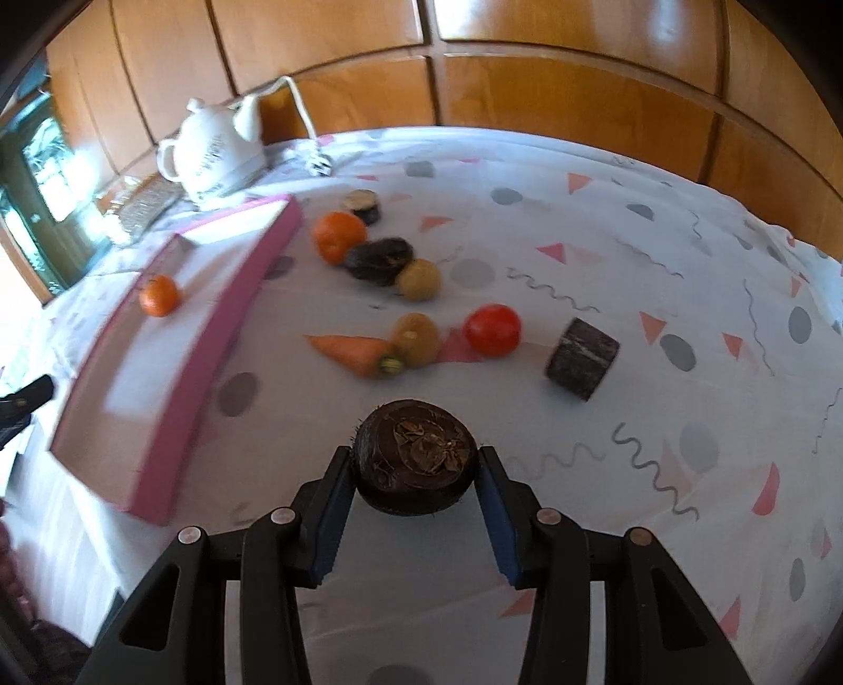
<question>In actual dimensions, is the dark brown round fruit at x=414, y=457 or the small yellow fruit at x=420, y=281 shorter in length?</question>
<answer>The small yellow fruit.</answer>
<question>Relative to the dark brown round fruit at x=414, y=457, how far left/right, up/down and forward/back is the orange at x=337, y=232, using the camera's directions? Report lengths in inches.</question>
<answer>Left by 2.1 inches; up by 5.0 inches; forward by 4.2 inches.</answer>
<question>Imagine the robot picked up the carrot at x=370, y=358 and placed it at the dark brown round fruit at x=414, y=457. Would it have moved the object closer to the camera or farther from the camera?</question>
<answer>Closer.</answer>
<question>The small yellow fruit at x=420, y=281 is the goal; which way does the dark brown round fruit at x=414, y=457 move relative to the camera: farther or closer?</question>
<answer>Farther.</answer>
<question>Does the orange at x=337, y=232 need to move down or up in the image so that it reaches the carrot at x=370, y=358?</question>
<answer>Down.</answer>
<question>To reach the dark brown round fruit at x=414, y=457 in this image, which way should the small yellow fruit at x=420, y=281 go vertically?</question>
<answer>Down.</answer>
